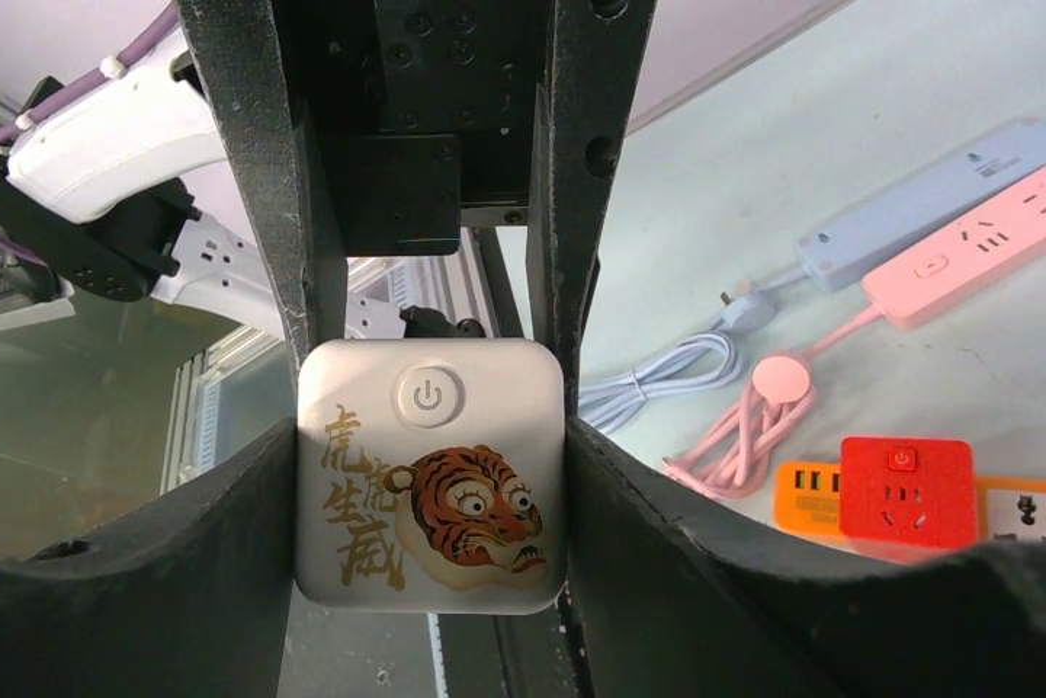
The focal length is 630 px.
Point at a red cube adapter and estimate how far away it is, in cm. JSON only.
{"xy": [907, 476], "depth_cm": 33.8}
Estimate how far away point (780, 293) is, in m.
0.517
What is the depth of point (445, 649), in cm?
55.4
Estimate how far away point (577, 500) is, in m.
0.117
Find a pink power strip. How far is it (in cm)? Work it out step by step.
Position in the image: (992, 240)
Opposite edges: (950, 222), (987, 283)
Apparent size = √((987 - 950)² + (283 - 222)²) = 71 px
Actual size ≈ 4.9 cm
Depth = focal length · actual size / apparent size = 630 · 4.9 / 71 = 43.5 cm
